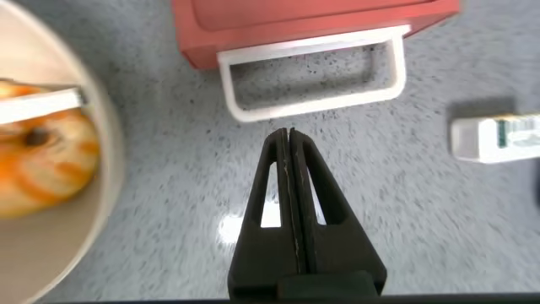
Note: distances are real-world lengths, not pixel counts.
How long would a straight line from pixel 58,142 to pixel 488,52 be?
About 40.7 centimeters, straight-line.
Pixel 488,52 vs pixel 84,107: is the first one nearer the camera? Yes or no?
no
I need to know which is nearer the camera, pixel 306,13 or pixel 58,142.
Pixel 306,13 is closer.
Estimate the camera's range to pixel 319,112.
It's about 26.5 centimeters away.
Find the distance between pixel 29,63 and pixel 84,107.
Looks like 5.3 centimeters.
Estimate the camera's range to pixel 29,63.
Roughly 21.5 centimeters.
